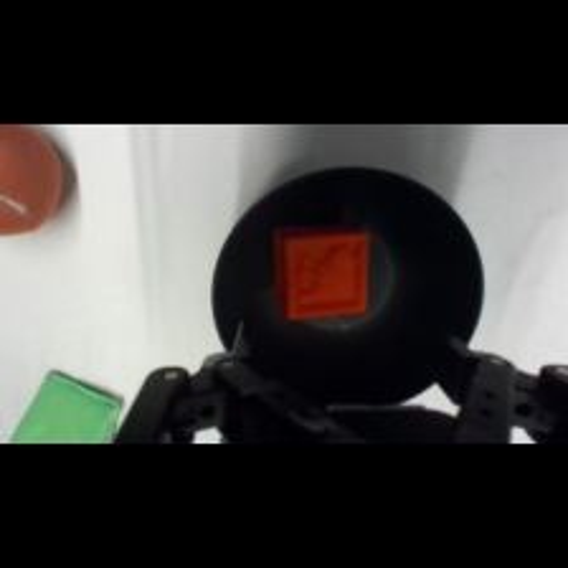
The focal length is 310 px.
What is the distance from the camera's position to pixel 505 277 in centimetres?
24.4

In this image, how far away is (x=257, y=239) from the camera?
21.8 centimetres

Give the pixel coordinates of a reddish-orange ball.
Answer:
(29, 181)

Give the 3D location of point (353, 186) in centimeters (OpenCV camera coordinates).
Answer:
(4.3, -6.4, 19.3)

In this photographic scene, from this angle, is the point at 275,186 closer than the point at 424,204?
No

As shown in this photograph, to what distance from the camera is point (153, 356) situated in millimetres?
293

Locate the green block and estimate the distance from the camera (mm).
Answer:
(69, 409), 296 mm

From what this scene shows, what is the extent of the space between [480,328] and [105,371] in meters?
0.349

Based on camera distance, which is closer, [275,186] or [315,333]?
[275,186]

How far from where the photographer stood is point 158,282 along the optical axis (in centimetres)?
26.8

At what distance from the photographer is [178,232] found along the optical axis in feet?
0.827

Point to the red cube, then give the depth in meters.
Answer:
(323, 272), 0.193 meters

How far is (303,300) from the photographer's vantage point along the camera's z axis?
19.9 cm

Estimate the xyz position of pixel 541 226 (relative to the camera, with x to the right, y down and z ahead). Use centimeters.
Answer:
(19.3, -4.6, 23.0)

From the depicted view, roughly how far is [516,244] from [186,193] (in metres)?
0.259

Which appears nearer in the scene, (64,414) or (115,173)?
(115,173)

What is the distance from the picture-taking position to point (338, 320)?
266mm

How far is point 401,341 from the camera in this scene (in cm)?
24.5

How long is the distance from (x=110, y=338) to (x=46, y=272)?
0.260 feet

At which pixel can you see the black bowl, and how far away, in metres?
(432, 216), 0.189 metres

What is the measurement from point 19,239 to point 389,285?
0.317m
